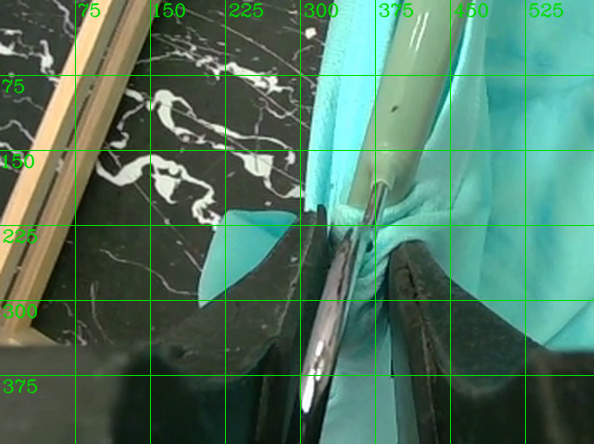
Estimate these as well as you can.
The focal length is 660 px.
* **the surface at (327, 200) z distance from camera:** 14.3cm
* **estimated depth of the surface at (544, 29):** 29.7cm
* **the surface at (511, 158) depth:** 29.7cm
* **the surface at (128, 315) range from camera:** 40.5cm
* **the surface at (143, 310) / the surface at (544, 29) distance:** 27.2cm
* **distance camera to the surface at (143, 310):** 40.1cm
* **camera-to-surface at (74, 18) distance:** 43.6cm
